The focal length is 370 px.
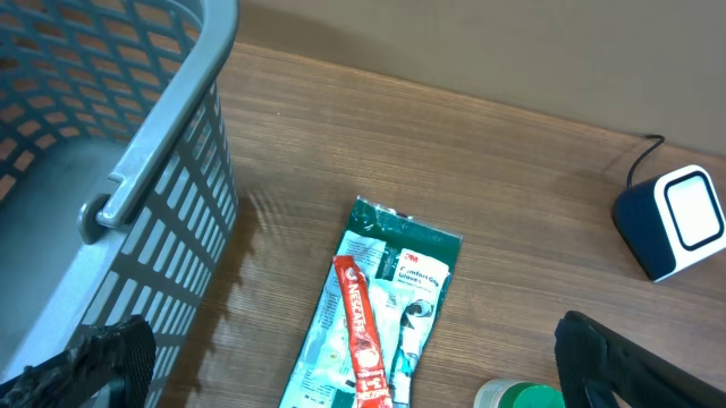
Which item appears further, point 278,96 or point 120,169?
point 278,96

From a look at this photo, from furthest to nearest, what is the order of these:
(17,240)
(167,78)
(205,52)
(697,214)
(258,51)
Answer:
(258,51) → (697,214) → (17,240) → (167,78) → (205,52)

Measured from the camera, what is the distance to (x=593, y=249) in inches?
18.76

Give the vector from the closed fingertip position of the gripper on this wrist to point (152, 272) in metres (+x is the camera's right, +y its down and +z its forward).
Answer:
(-0.133, 0.009, 0.136)

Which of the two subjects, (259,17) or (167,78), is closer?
(167,78)

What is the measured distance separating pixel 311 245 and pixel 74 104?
1.025 ft

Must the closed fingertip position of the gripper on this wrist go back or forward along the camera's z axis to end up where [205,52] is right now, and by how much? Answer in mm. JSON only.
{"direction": "forward", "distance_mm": 97}

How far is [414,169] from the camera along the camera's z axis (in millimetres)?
493

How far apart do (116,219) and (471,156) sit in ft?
1.46

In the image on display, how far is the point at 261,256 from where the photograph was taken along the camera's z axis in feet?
1.40

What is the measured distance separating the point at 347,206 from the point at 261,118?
0.17 meters

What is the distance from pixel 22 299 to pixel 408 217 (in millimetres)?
426

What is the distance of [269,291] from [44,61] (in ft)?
1.01

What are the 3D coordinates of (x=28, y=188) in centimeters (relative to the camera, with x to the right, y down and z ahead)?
(-38.7, -1.9, 42.0)

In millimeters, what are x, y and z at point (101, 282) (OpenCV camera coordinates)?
(-113, 34, 157)

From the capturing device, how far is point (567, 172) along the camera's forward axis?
518mm

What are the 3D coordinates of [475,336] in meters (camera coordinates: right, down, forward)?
(0.127, 0.150, 0.419)

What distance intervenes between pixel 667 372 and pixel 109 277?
218 millimetres

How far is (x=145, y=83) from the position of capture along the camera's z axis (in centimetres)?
35.2

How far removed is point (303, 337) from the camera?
0.40 metres

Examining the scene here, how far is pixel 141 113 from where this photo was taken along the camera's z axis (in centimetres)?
39.5

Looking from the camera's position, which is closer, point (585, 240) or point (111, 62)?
point (111, 62)

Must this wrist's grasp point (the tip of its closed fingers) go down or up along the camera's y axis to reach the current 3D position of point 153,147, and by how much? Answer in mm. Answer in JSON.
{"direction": "up", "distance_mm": 60}

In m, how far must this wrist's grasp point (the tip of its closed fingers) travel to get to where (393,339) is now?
0.30

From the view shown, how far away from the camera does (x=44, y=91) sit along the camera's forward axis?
1.231ft

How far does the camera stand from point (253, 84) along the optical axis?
0.52m

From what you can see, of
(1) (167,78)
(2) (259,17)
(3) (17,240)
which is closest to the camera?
(1) (167,78)
